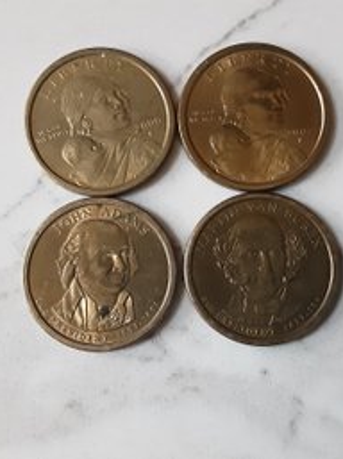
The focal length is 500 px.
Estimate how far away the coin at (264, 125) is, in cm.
8.7
